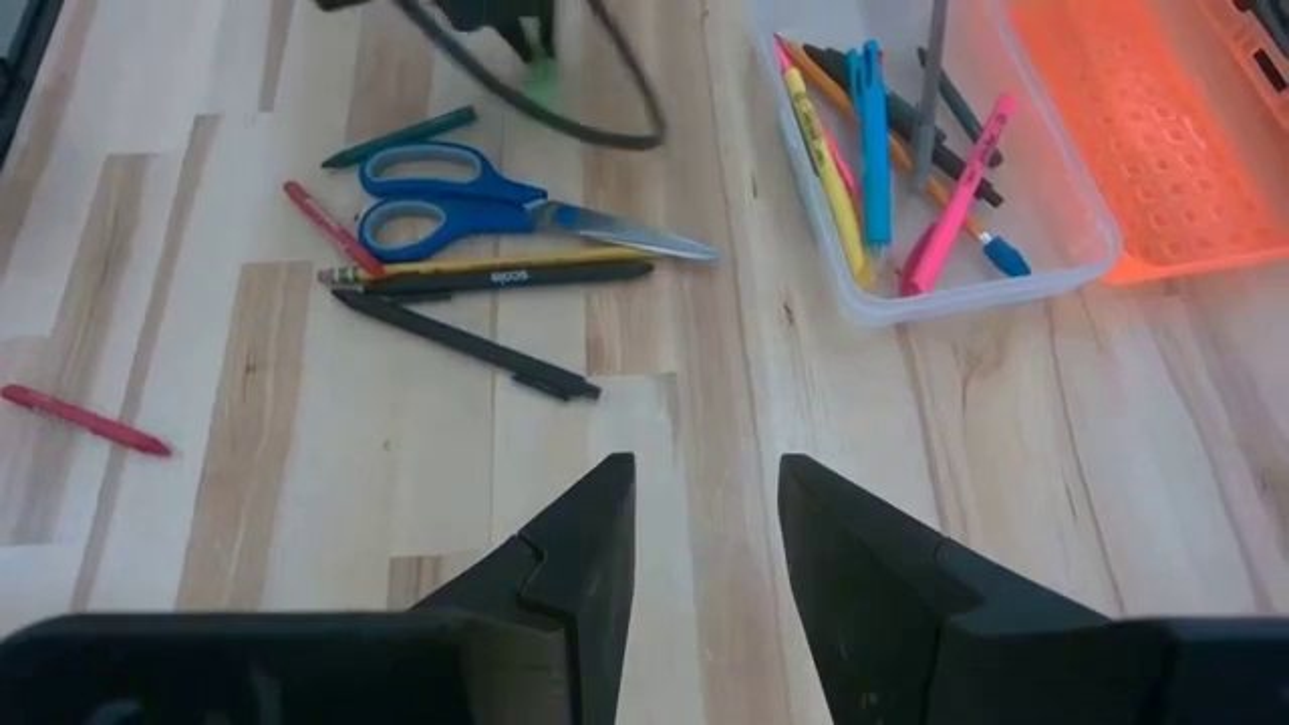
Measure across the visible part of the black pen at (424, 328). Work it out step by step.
Real size ≈ 14.3 cm
Edge pixels: (332, 292), (596, 397)
Size in pixels = √((596 − 332)² + (397 − 292)²) = 284 px
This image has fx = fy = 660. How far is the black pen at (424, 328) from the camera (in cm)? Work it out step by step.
Distance from the camera = focal length × real size ÷ size in pixels = 660 × 14.3 ÷ 284 = 33.2 cm
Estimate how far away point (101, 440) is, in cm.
30.1
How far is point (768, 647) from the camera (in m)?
0.271
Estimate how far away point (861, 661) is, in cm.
7.5
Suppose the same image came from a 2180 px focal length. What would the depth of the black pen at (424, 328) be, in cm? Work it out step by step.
Distance from the camera = focal length × real size ÷ size in pixels = 2180 × 14.3 ÷ 284 = 109.8 cm
